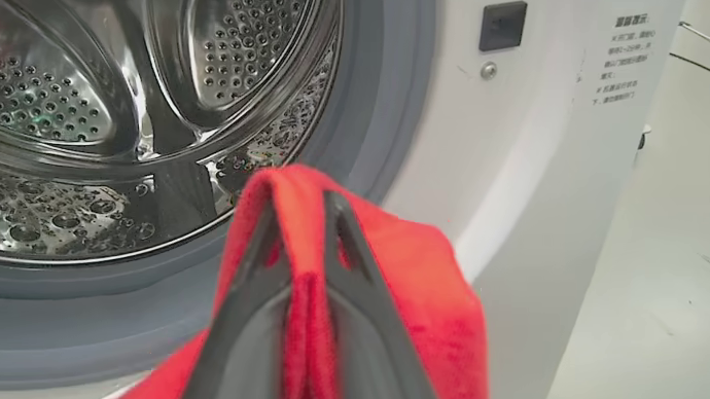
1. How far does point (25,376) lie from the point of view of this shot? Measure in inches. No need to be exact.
10in
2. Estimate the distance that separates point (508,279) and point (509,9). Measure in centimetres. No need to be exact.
16cm
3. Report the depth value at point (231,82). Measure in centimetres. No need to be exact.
58cm
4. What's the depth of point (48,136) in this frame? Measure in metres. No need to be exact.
0.53m
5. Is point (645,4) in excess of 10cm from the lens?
yes
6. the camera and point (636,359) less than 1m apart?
yes
